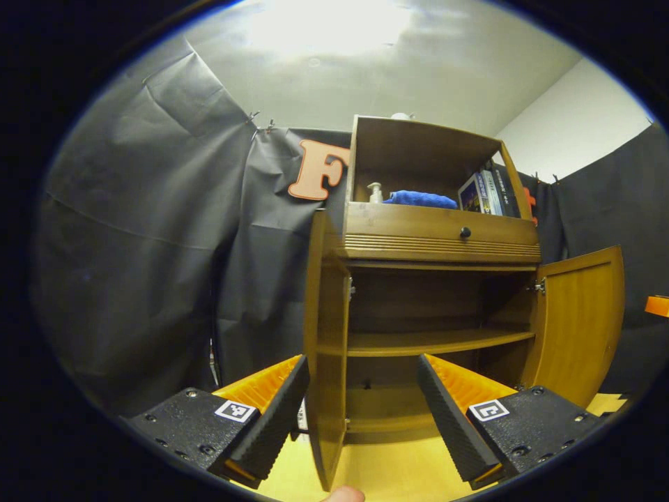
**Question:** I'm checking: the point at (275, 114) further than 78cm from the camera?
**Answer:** Yes

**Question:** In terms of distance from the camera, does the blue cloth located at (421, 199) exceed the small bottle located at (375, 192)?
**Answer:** No

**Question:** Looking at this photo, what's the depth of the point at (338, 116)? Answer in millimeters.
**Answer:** Around 1800mm

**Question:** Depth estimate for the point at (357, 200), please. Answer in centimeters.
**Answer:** Around 82.3cm

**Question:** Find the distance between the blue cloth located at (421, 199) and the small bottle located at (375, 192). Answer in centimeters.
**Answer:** Around 23.4cm

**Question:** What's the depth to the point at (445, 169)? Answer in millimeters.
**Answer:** Around 776mm

